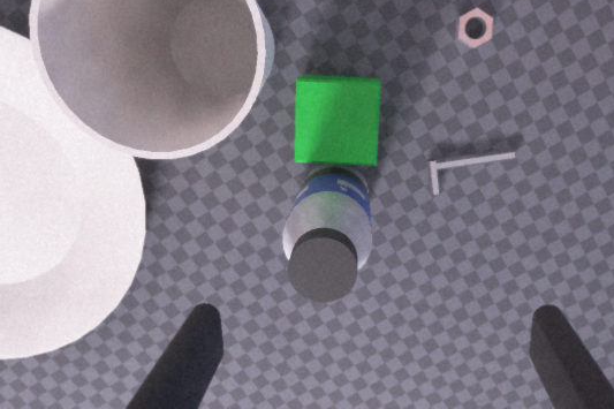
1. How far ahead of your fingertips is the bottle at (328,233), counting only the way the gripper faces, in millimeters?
93 mm
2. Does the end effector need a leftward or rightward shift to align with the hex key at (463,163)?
right
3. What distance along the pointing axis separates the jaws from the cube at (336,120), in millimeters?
163 mm
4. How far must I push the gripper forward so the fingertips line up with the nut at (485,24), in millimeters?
203 mm
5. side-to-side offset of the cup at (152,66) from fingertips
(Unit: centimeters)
left: 12.2 cm
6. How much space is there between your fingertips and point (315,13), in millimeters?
228 mm
